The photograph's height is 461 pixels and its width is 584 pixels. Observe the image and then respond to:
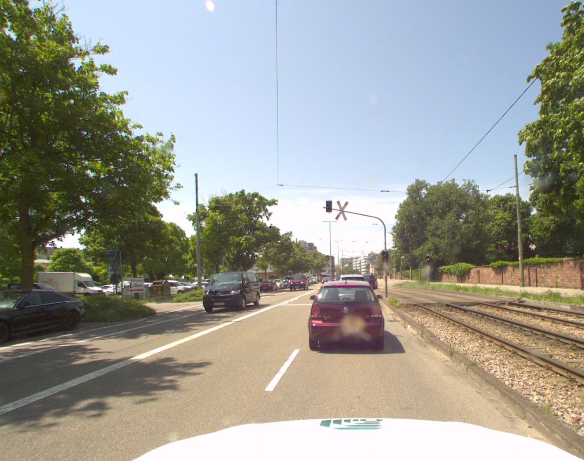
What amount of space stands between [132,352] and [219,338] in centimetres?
213

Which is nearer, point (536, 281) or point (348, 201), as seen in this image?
point (348, 201)

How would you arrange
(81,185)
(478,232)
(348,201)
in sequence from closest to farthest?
(81,185) < (348,201) < (478,232)

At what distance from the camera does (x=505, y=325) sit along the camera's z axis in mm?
10590

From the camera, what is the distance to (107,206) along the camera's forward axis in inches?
757

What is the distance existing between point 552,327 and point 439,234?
55.2 meters

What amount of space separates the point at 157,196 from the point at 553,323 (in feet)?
61.9

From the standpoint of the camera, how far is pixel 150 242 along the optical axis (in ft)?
130

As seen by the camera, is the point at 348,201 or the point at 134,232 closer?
the point at 348,201

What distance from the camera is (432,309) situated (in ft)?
49.0

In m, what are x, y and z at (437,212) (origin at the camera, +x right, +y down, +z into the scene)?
(24.72, -3.05, 62.75)

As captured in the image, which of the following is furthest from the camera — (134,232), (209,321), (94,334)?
(134,232)

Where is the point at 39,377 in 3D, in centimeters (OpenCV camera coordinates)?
(-399, 236, 659)

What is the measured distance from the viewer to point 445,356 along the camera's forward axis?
677 centimetres

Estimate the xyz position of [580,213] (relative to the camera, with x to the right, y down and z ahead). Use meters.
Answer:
(16.37, -1.04, 20.02)

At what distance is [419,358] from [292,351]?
2.63 m

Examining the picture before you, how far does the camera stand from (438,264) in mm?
60024

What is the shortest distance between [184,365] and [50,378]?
77.1 inches

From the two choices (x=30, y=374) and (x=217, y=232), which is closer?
(x=30, y=374)

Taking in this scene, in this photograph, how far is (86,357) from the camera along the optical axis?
8235 millimetres

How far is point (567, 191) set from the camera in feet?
65.9

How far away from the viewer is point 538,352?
669 cm

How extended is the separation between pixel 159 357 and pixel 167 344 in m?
1.58
